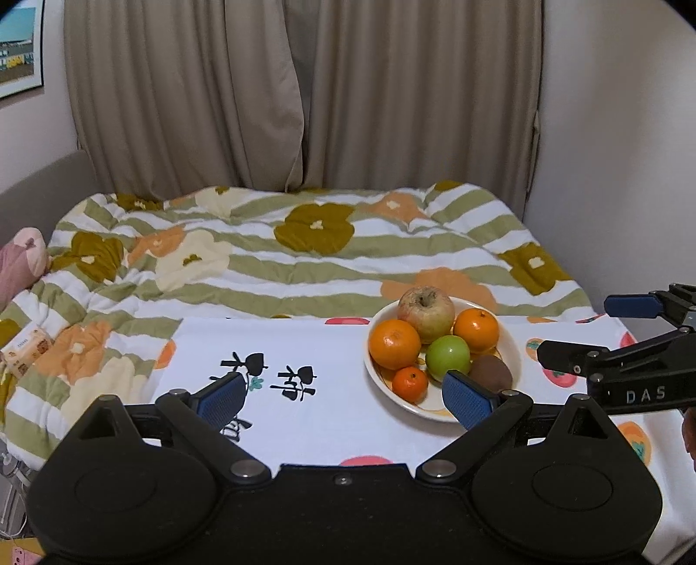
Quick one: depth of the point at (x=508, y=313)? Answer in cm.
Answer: 70.8
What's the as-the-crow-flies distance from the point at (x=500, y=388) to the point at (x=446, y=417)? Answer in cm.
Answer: 6.9
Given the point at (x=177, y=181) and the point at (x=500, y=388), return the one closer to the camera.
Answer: point at (x=500, y=388)
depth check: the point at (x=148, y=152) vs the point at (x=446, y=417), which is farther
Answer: point at (x=148, y=152)
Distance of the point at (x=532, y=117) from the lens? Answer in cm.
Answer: 103.3
